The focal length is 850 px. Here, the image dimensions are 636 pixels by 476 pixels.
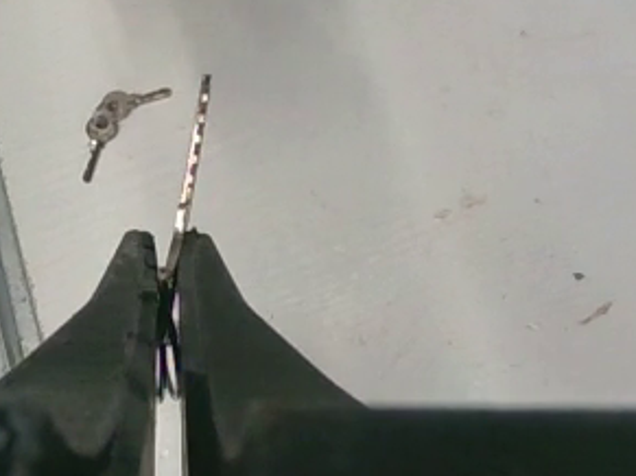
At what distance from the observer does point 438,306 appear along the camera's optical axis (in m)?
0.38

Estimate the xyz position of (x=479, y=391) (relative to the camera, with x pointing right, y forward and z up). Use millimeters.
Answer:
(65, 376, -63)

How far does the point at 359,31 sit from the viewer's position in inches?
15.76

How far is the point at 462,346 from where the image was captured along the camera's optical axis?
37.8 cm

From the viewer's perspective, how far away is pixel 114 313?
0.335 feet

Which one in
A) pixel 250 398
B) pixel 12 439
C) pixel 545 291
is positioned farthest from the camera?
pixel 545 291

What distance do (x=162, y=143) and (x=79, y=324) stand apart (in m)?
0.31

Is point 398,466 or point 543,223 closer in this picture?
point 398,466

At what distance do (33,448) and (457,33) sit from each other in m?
0.39

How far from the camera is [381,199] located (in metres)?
0.39

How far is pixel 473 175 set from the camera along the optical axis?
38.9 cm

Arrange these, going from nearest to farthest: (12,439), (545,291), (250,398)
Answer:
(12,439), (250,398), (545,291)

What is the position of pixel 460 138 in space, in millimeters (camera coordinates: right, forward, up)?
(62, 391, 45)

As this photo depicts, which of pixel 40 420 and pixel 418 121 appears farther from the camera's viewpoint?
pixel 418 121

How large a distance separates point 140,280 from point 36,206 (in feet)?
0.99

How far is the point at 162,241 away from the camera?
38.9 centimetres

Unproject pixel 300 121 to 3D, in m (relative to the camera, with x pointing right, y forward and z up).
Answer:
(-0.009, 0.395, 0.054)

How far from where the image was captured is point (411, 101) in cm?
39.5

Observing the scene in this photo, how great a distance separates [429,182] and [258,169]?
0.08m

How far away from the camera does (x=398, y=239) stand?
0.39 metres

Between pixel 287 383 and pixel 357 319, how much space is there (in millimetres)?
298

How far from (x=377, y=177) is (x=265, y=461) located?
35.6 cm

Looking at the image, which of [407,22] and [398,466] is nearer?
[398,466]
